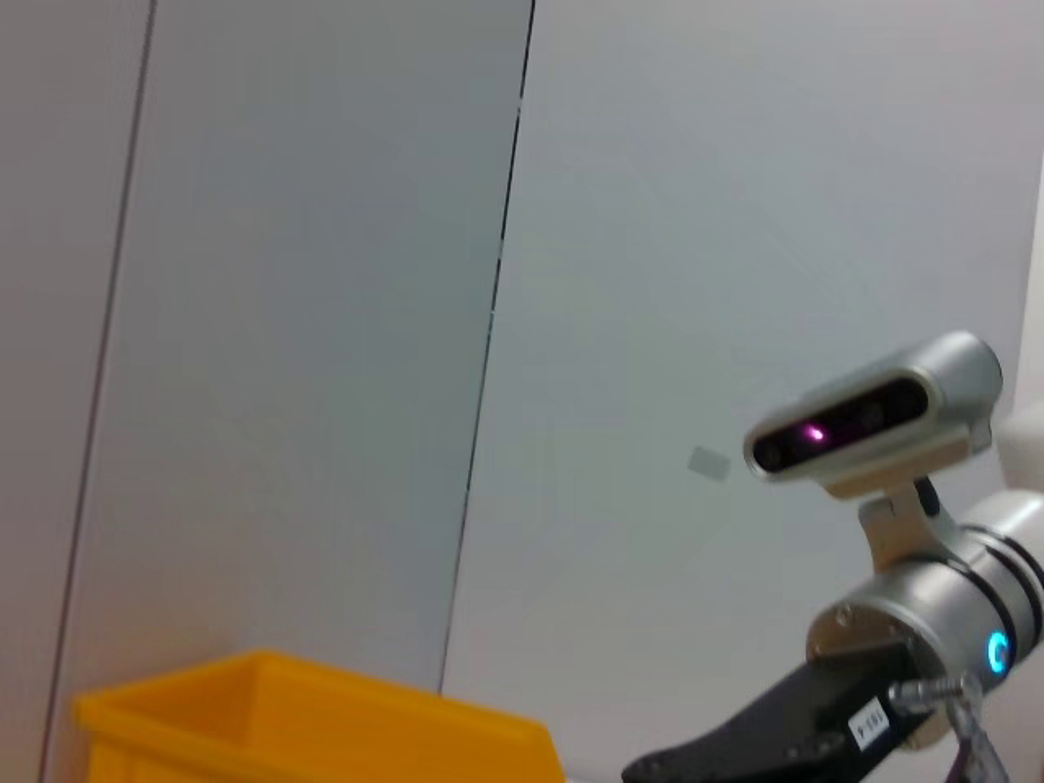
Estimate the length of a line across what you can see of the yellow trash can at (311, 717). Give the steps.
Real size: about 22.0 cm
Edges: (74, 717), (522, 717)
Size in the image = 522 - 74 = 448 px
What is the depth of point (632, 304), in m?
0.807
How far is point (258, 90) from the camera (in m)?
0.549
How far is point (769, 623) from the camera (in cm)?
75.6
